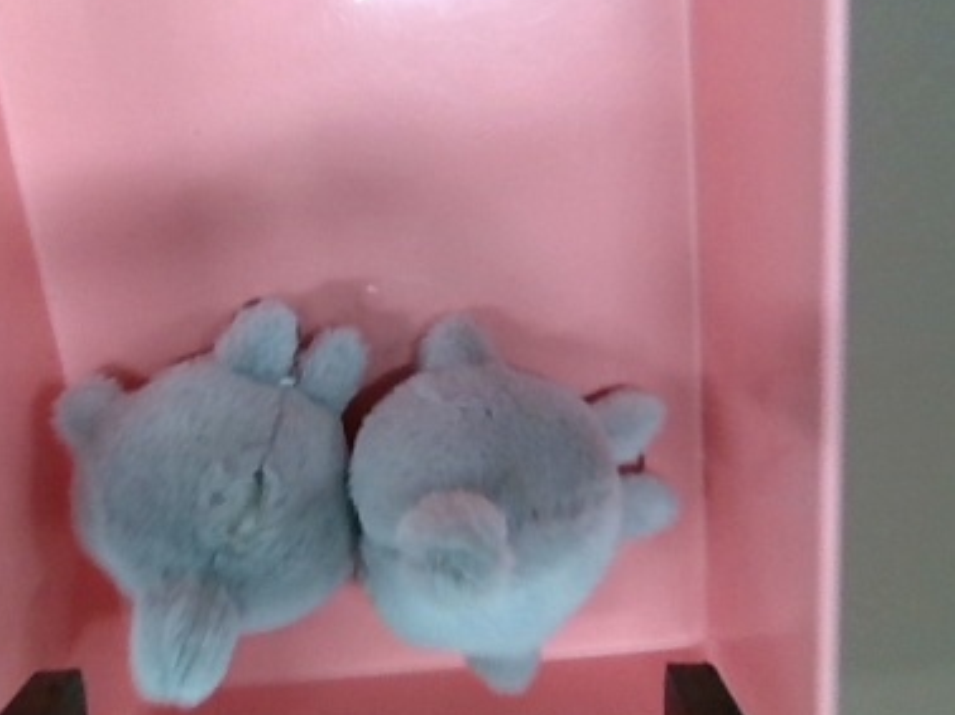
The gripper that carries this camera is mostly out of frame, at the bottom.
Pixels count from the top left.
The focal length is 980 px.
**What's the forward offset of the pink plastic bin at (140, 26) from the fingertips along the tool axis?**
5.8 in.

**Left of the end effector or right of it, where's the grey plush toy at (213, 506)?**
Left.

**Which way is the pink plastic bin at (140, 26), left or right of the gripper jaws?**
Left.

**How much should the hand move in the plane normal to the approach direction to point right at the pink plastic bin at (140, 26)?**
Left by 3.1 in and up by 5.3 in.

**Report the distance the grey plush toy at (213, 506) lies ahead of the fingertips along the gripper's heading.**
4.5 in.

